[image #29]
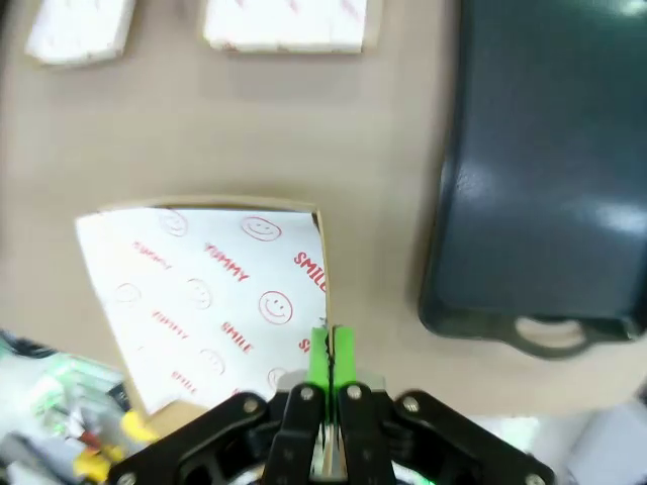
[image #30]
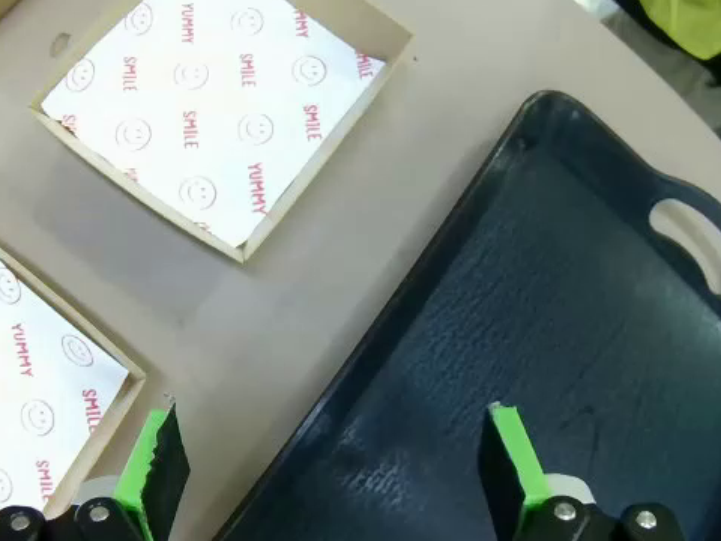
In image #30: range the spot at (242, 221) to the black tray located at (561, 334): 17 centimeters
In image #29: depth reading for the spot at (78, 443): 51 centimeters
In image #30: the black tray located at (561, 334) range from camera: 27 centimeters
